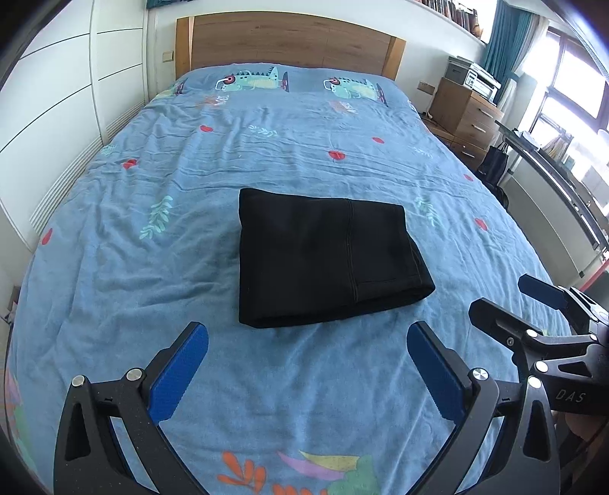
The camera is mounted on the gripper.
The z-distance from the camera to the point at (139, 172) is 0.43 meters.
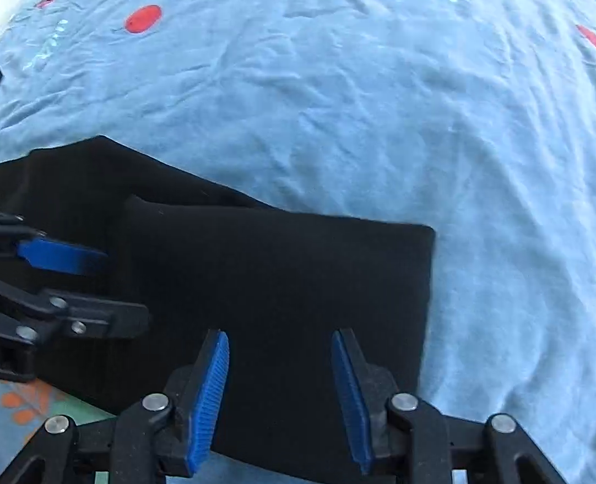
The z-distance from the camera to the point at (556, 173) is 0.20 meters.
